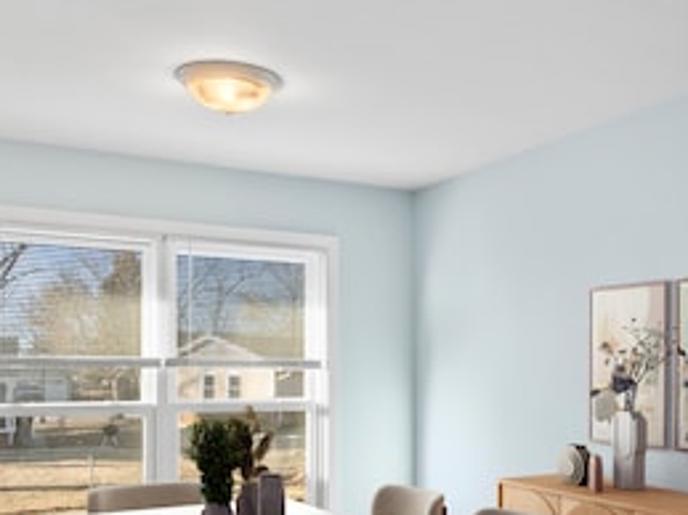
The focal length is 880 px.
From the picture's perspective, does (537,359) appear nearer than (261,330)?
Yes

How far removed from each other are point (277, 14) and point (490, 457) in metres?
2.86

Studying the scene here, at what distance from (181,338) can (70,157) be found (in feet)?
3.77

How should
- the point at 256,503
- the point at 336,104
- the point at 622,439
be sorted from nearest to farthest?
the point at 256,503 → the point at 622,439 → the point at 336,104

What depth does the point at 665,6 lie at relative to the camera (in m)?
3.00

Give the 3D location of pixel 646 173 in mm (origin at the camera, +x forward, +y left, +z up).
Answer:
(4019, -1421, 392)

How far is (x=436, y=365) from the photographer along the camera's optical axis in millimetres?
5649

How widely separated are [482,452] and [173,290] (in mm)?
2045

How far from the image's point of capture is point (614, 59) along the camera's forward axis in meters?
3.52

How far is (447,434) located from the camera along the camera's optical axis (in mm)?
5479

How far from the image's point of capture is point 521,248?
193 inches

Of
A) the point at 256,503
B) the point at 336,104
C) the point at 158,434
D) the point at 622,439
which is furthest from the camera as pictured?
the point at 158,434

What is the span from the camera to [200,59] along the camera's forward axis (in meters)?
3.81

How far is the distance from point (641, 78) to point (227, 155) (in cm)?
250

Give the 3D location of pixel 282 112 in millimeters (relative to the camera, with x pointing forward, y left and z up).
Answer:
(4468, 268, 680)

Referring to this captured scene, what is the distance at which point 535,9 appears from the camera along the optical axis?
3.11 metres

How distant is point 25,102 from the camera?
14.6 feet

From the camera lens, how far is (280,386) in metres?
5.64

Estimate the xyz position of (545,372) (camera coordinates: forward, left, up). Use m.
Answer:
(4.61, -1.10, -0.62)

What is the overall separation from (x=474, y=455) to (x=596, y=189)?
1822 millimetres

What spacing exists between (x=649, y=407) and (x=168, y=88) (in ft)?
8.47

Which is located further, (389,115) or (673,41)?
(389,115)
